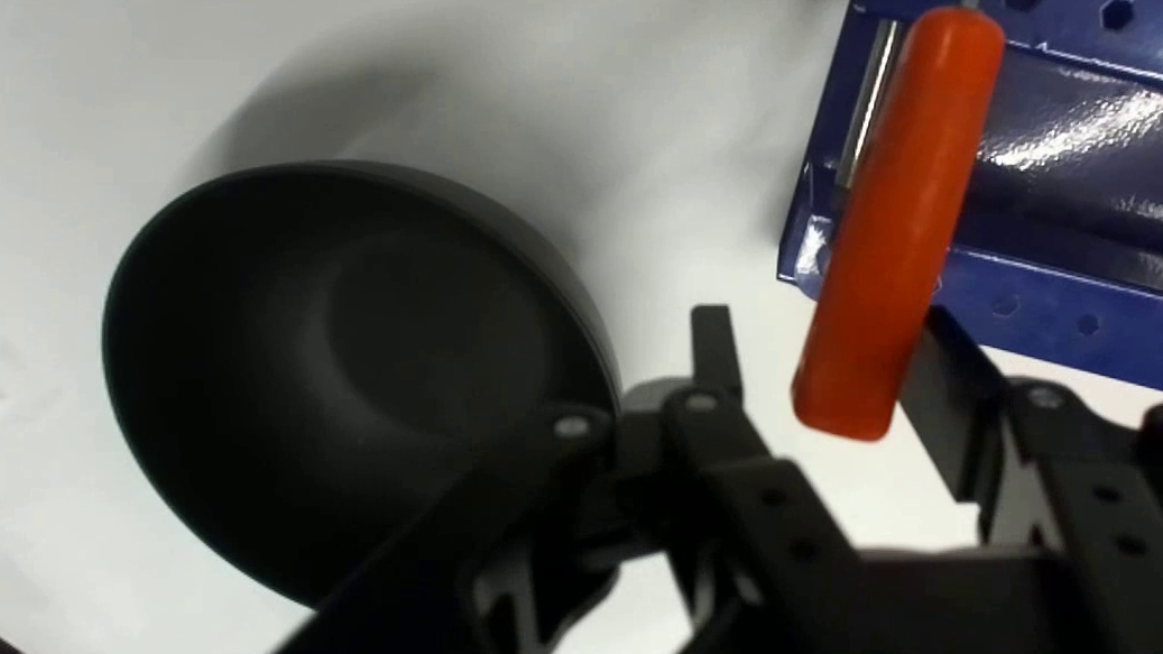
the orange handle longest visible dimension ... 3 inches.
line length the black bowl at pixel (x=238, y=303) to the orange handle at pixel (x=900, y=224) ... 11 inches.
